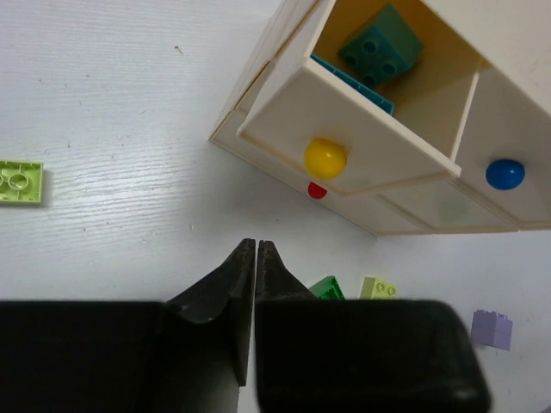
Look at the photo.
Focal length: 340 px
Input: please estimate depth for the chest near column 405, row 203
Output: It's 29.4 centimetres away.
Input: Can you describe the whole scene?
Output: A small white drawer unit with colored round knobs stands on a pale surface, and an open drawer holds teal toy bricks. Green, yellow-green and purple bricks lie on the surface around it. The dark fingers of a gripper reach in from the bottom of the view.
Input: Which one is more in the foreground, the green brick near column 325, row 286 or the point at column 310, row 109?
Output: The green brick near column 325, row 286.
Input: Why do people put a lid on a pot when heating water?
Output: A lid keeps heat in, so the water boils sooner.
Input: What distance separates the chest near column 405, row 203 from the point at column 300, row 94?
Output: My estimate is 20.6 centimetres.
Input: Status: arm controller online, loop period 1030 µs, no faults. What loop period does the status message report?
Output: 1030 µs
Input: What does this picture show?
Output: It shows a black gripper over a pale surface with toy bricks scattered around a small white set of drawers, one of which is open.
